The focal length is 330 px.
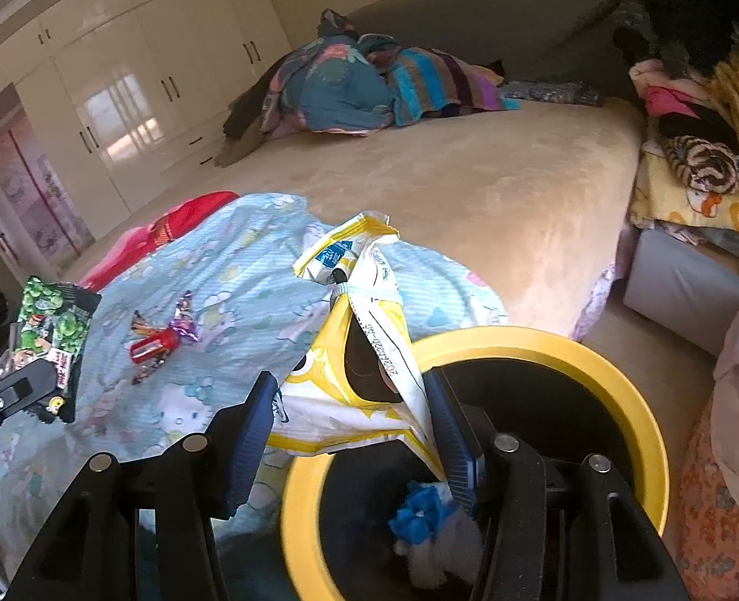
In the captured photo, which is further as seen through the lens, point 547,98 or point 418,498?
point 547,98

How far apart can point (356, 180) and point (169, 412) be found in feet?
1.964

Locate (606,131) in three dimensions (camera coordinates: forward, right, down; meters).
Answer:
(0.596, 0.599, -0.414)

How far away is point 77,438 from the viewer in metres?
0.300

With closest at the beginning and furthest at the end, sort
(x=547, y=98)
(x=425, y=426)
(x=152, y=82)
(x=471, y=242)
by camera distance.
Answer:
(x=425, y=426) → (x=471, y=242) → (x=547, y=98) → (x=152, y=82)

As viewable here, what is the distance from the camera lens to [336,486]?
238 millimetres

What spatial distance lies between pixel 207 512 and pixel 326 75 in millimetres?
1135

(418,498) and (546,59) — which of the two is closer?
(418,498)

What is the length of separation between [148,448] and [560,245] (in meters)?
0.600

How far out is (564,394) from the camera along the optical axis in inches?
9.23

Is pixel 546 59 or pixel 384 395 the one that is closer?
pixel 384 395

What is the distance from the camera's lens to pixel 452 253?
411 mm

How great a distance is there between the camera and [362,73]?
0.914 meters

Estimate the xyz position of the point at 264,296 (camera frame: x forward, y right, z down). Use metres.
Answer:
(0.419, -0.136, -0.005)

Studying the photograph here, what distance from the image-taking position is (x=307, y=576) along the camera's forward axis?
0.155 m

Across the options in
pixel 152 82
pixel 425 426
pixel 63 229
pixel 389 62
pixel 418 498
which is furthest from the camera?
pixel 63 229

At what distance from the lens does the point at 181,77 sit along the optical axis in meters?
1.983

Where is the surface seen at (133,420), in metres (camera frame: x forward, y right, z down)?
(0.313, -0.284, 0.148)

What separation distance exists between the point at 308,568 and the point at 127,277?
711mm

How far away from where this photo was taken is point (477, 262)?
0.399m

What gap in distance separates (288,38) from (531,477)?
3455 mm

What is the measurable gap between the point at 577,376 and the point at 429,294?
0.186 metres

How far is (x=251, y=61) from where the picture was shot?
2.271 metres
